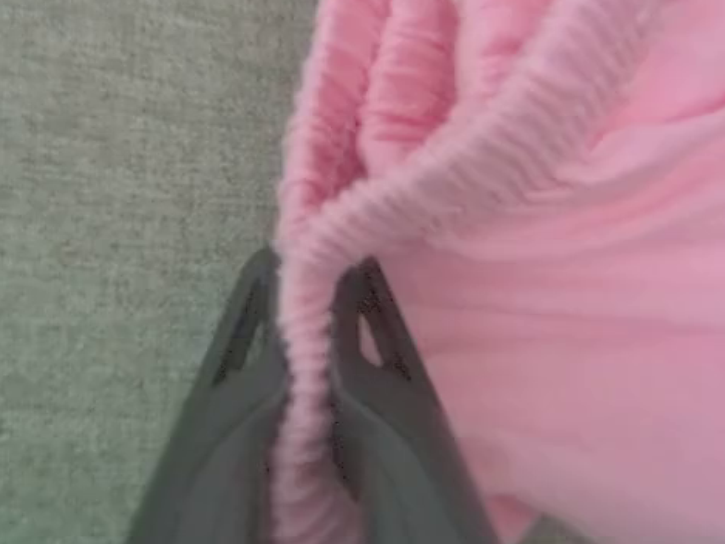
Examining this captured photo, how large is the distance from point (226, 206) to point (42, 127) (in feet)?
0.086

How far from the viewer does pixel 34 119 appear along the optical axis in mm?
98

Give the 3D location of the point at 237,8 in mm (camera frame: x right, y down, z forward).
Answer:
(-19, -39, 109)

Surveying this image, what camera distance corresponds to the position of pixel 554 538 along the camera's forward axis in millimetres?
119

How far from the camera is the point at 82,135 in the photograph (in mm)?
100

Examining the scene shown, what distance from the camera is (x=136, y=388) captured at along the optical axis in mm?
100

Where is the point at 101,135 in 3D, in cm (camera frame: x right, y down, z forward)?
(-3.5, -1.8, 10.1)

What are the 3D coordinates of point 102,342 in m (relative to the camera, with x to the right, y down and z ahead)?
(-0.033, 0.009, 0.099)

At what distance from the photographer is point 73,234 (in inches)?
3.88

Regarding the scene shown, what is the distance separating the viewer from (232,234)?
105mm

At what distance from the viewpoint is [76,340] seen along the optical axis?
98mm

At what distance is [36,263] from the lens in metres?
0.097

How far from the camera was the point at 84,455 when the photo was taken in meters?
0.098
